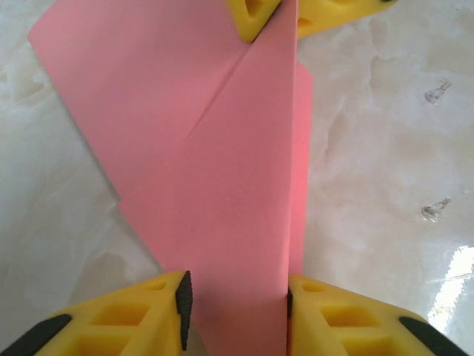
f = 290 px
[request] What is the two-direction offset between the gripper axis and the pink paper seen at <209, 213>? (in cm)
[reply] 0.9 cm to the left and 1.5 cm up.
